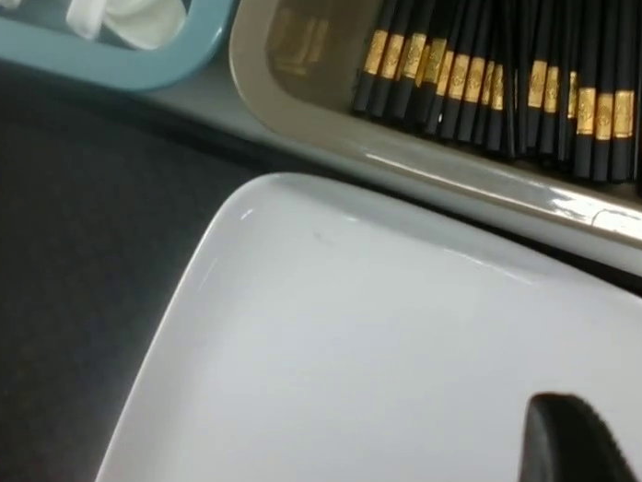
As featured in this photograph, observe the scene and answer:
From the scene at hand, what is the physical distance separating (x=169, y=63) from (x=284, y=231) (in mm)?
101

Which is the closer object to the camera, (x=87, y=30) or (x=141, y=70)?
(x=141, y=70)

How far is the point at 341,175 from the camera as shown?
37.4 centimetres

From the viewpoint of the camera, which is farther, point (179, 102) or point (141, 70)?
point (179, 102)

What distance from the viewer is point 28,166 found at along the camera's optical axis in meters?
0.390

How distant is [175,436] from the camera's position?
14.75 inches

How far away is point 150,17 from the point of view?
372 millimetres

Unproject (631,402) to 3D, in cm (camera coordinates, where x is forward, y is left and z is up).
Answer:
(35.3, -13.1, -6.8)

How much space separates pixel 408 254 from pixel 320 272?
0.131 feet

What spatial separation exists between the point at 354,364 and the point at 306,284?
0.041 metres

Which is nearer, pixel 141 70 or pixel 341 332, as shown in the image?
pixel 141 70

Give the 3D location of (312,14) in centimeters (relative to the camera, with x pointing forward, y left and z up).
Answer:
(33.6, 0.3, 9.1)

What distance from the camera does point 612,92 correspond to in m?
0.351

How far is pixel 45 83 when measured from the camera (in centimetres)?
39.0

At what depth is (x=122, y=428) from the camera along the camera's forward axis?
0.374 metres

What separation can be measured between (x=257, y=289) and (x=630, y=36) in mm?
195

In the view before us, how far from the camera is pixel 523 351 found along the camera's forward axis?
0.360m

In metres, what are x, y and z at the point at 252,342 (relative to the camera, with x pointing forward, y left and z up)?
(0.373, 0.030, -0.045)

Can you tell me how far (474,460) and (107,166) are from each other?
0.691ft

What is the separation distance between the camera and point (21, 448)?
1.255 feet

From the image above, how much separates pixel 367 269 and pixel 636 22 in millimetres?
157
